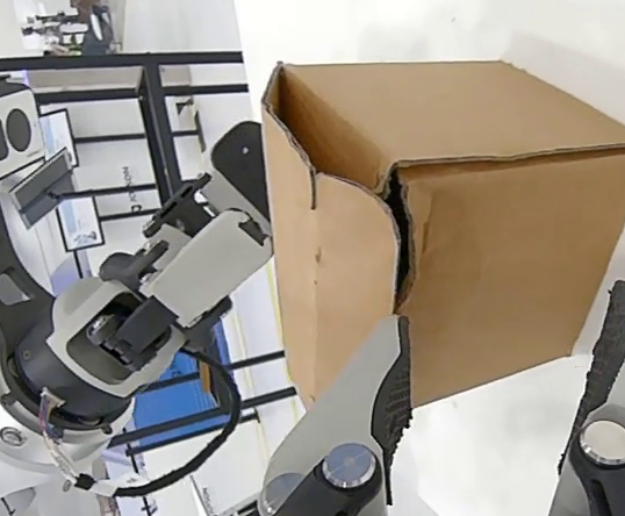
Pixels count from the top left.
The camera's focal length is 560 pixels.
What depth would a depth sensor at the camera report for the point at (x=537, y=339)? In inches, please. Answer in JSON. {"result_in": 6.6}
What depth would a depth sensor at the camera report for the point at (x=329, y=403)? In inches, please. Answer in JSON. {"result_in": 4.1}
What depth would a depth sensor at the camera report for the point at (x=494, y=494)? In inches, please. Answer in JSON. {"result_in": 10.2}
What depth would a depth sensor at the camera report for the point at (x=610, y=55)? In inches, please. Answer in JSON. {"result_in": 6.1}
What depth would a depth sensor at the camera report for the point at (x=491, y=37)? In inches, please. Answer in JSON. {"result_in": 8.3}
